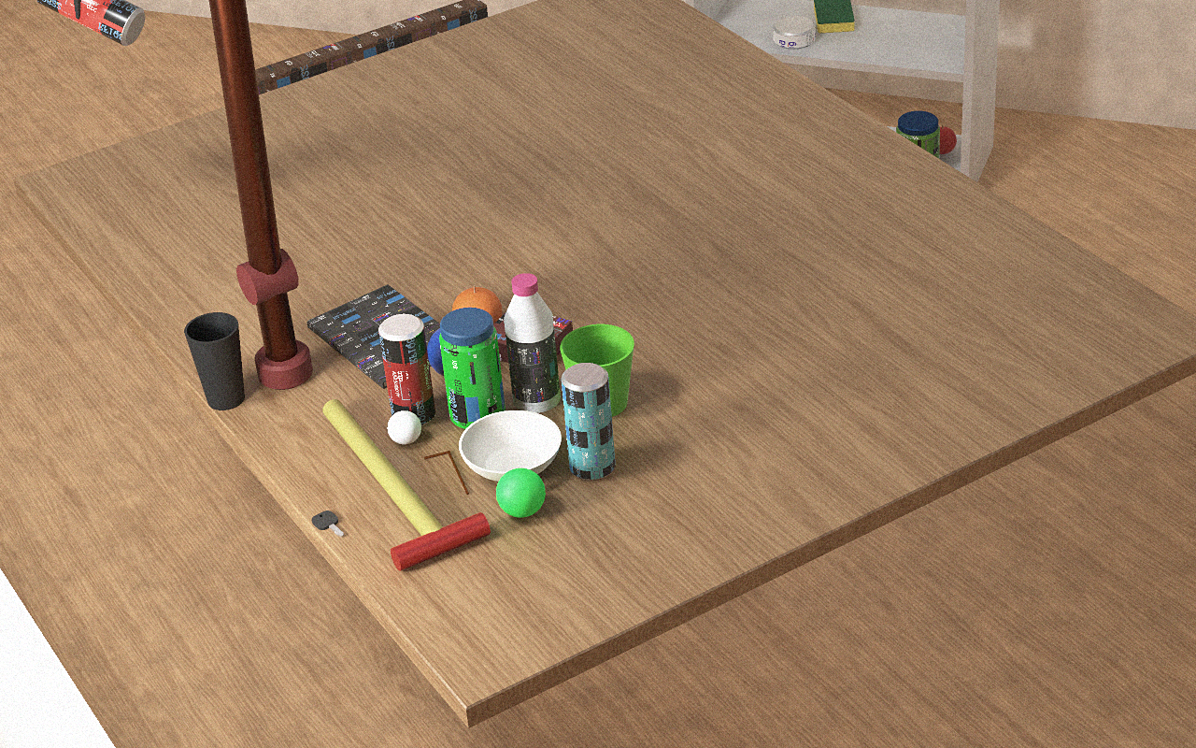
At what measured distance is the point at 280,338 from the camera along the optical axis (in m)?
2.655

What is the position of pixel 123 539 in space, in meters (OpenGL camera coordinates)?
(-0.812, -0.284, -3.738)

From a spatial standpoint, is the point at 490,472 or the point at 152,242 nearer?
the point at 490,472

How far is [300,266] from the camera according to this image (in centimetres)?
291.4

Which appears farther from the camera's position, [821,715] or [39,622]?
[39,622]

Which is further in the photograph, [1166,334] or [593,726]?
[593,726]

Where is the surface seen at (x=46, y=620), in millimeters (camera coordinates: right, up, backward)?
(-905, -404, -3582)

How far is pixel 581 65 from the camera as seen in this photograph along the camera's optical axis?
3320 mm

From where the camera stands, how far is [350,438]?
2.561 m

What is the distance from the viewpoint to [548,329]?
2.558 metres

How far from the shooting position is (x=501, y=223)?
2966mm

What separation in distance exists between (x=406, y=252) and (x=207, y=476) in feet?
3.590

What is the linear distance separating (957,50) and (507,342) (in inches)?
80.33

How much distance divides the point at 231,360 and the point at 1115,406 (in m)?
1.053

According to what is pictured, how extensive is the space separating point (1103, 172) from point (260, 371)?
7.740 feet

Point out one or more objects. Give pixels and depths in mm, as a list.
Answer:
- can [407,366]: 2548 mm
- hammer [405,497]: 2459 mm

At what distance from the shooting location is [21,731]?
238.1 cm

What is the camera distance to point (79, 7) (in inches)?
108.57
